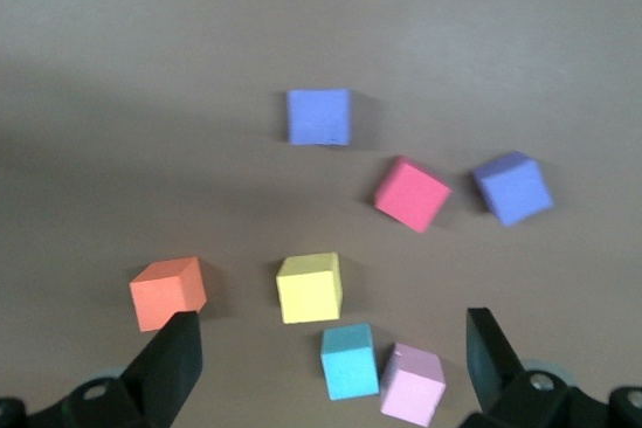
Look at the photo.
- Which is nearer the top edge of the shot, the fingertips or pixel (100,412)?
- the fingertips
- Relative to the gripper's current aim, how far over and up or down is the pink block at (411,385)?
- 0.070 m to the right, then 0.262 m down
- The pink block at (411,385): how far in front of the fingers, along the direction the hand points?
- 0.344 m
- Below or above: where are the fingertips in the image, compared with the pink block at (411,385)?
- above
